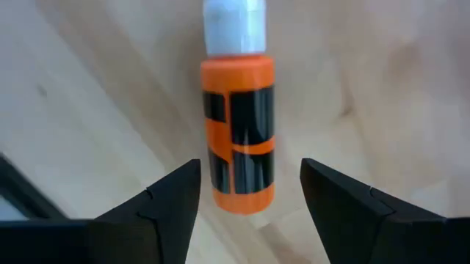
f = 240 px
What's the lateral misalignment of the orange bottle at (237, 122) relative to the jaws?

Left: 0.9 centimeters

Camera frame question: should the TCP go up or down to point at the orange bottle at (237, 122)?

Up

